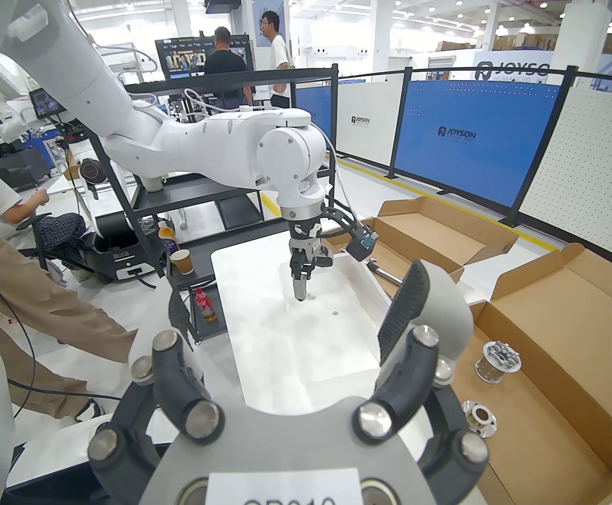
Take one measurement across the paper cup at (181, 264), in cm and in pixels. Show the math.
Real size ≈ 11.9 cm
Edge pixels: (178, 250), (184, 274)
Apparent size = sqrt((184 - 178)^2 + (274 - 250)^2) = 25 px
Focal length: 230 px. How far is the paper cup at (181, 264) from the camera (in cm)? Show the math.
Distance from the camera = focal length * real size / apparent size = 230 * 11.9 / 25 = 109.5 cm
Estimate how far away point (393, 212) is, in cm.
78.6
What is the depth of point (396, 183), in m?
2.837
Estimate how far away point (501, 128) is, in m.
1.737
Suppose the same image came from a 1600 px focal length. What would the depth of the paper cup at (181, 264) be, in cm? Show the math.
Distance from the camera = focal length * real size / apparent size = 1600 * 11.9 / 25 = 761.6 cm
